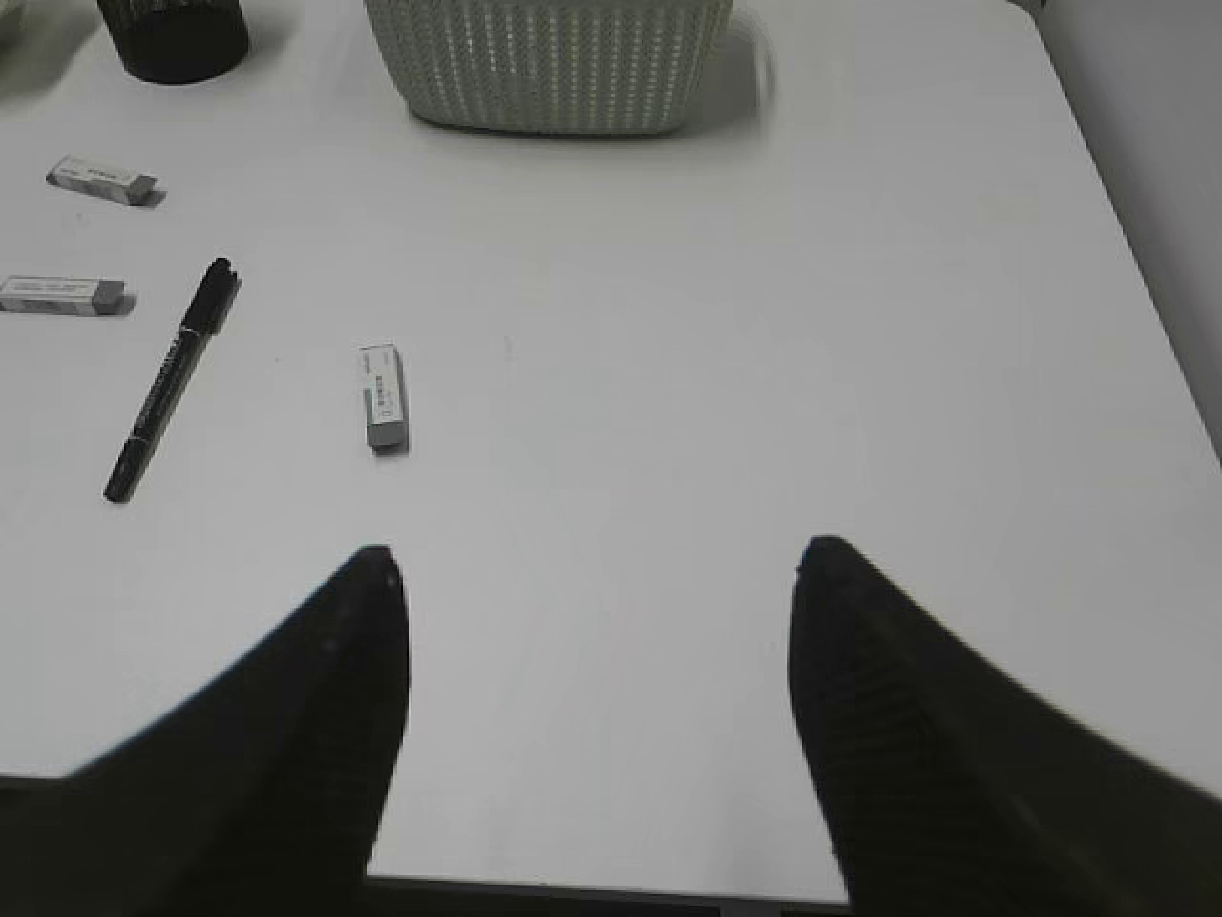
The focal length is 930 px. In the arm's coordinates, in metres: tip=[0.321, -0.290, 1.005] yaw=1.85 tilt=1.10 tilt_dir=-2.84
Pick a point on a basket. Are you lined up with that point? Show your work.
Basket: at (493, 65)
Spot straight below the gripper: below the image
Offset right in the image ~ -0.057 m
Offset up in the image ~ 0.403 m
Image right, in the arm's axes = (cos(yaw), sin(yaw)) = (cos(1.85), sin(1.85)) = (-0.276, 0.961)
Image up, in the arm's axes = (-sin(yaw), cos(yaw)) = (-0.961, -0.276)
Move = offset right * image right + offset up * image up = -0.057 * (-0.276, 0.961) + 0.403 * (-0.961, -0.276) = (-0.372, -0.166) m
Goal = tip + move = (0.321, -0.290) + (-0.372, -0.166) = (-0.051, -0.456) m
Length of the move = sqrt((-0.372)**2 + (-0.166)**2) = 0.407 m
Lined up (within 0.02 m)? 0.407 >= 0.02, so no
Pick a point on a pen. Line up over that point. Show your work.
Pen: at (218, 285)
Spot straight below the gripper: below the image
Offset right in the image ~ -0.186 m
Offset up in the image ~ 0.281 m
Image right, in the arm's axes = (cos(yaw), sin(yaw)) = (cos(1.85), sin(1.85)) = (-0.276, 0.961)
Image up, in the arm's axes = (-sin(yaw), cos(yaw)) = (-0.961, -0.276)
Move = offset right * image right + offset up * image up = -0.186 * (-0.276, 0.961) + 0.281 * (-0.961, -0.276) = (-0.219, -0.256) m
Goal = tip + move = (0.321, -0.290) + (-0.219, -0.256) = (0.102, -0.546) m
Length of the move = sqrt((-0.219)**2 + (-0.256)**2) = 0.337 m
Lined up before the move (within 0.02 m)? 0.337 >= 0.02, so no
